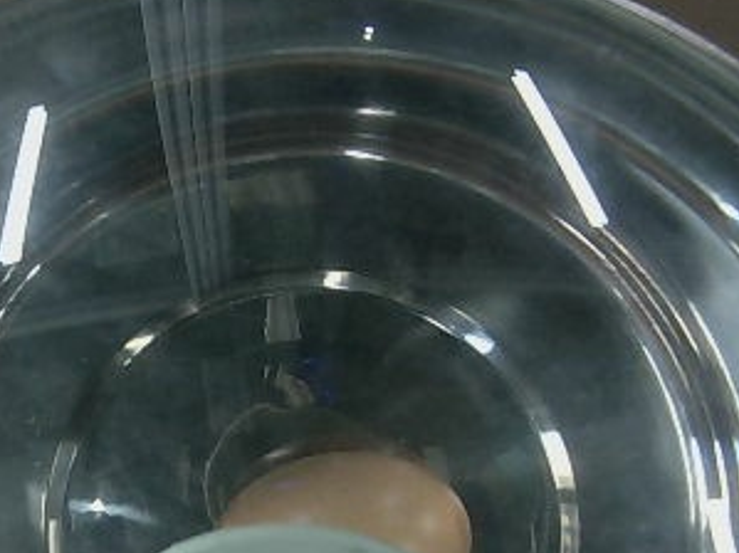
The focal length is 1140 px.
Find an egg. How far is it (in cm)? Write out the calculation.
Position in the image: (391, 499)
Opposite edges: (257, 479), (471, 528)
Span in pixels = √((471 - 257)² + (528 - 479)²) = 220 px
Real span ≈ 5.3 cm
Distance = focal length · real span / span in pixels = 1140 · 5.3 / 220 = 27.5 cm
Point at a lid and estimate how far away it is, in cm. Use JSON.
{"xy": [171, 198], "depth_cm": 25.1}
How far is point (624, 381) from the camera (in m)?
0.25
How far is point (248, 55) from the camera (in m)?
0.21
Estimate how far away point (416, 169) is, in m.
0.24
